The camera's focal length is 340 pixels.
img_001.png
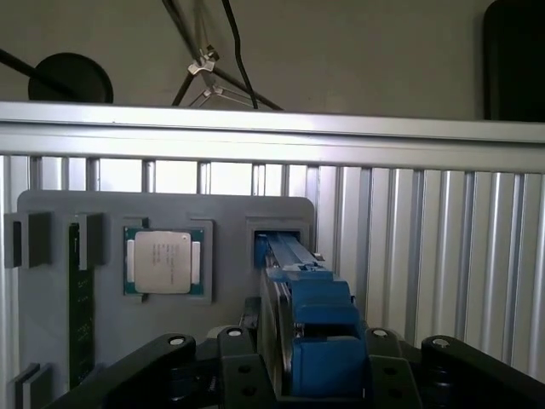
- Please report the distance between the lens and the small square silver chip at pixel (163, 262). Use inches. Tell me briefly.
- About 8.9 inches from the camera.
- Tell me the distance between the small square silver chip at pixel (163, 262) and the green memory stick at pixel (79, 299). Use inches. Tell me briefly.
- It's about 2.3 inches.
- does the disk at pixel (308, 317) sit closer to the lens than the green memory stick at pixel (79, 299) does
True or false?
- true
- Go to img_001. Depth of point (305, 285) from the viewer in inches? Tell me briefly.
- I'd estimate 4.6 inches.
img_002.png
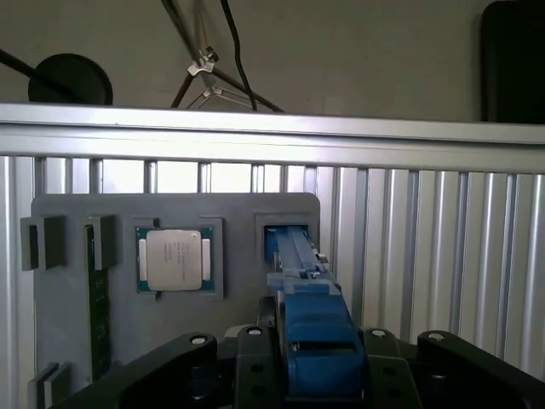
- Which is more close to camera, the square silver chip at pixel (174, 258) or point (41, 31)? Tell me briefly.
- That would be the square silver chip at pixel (174, 258).
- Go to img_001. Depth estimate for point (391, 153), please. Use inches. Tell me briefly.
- I'd say 10.1 inches.
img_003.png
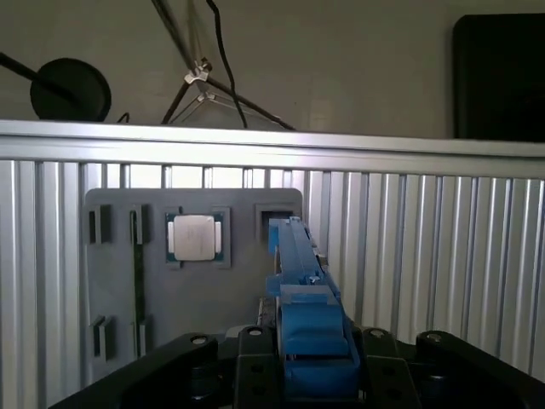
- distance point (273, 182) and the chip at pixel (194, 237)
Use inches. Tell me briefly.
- Around 3.7 inches, point to point.
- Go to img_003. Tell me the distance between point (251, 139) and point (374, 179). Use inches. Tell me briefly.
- Roughly 5.3 inches in a straight line.
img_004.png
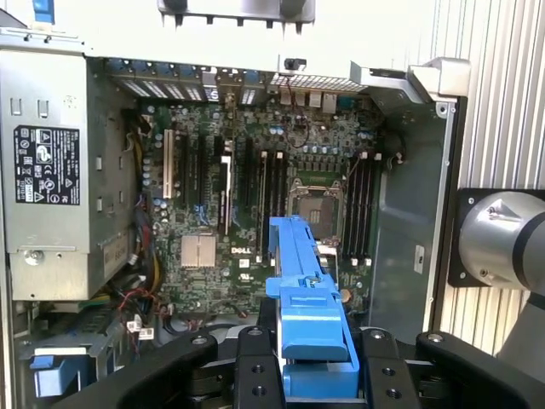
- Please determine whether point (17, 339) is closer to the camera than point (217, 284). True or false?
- true
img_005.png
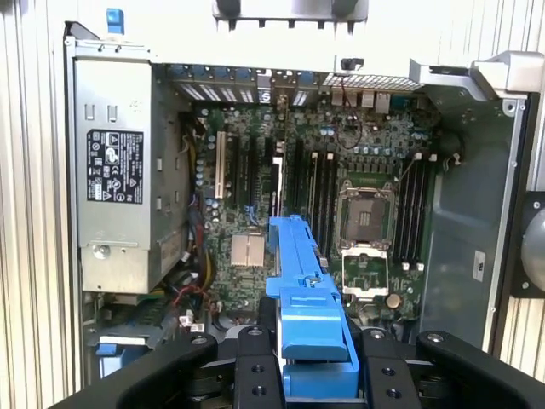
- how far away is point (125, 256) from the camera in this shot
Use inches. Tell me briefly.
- Approximately 12.3 inches.
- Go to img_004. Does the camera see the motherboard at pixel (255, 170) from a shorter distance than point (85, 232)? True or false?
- false
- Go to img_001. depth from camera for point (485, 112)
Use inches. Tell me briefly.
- The camera is 43.2 inches from point (485, 112).
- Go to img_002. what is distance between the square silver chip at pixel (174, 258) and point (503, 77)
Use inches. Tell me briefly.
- I get 48.6 inches.
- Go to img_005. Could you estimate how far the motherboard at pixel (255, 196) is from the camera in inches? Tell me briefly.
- It's roughly 17.8 inches from the lens.
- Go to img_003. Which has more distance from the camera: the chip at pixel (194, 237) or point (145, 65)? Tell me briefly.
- Point (145, 65) is the farther one.
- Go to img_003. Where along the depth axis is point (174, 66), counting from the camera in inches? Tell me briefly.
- Close to 44.8 inches.
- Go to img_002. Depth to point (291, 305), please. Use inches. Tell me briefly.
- Somewhere near 4.5 inches.
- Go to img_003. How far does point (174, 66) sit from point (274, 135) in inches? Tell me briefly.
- Best guess: 37.6 inches.
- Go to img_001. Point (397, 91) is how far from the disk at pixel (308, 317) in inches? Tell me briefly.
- Roughly 46.1 inches.
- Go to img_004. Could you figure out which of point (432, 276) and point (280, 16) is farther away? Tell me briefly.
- Point (280, 16) is the more distant one.
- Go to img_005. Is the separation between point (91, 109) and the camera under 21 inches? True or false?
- true
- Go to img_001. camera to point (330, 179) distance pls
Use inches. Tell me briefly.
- I'd estimate 10.0 inches.
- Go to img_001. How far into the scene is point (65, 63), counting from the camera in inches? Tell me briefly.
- It's about 39.4 inches away.
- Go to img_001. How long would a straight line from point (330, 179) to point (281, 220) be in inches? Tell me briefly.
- 2.0 inches
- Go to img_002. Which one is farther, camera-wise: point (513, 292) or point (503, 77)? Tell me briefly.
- Point (503, 77) is the more distant one.
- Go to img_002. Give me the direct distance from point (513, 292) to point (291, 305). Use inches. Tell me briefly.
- Somewhere around 9.8 inches.
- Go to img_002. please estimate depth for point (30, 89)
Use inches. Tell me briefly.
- It's roughly 39.0 inches from the lens.
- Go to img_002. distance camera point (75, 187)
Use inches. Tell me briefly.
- Maybe 9.7 inches.
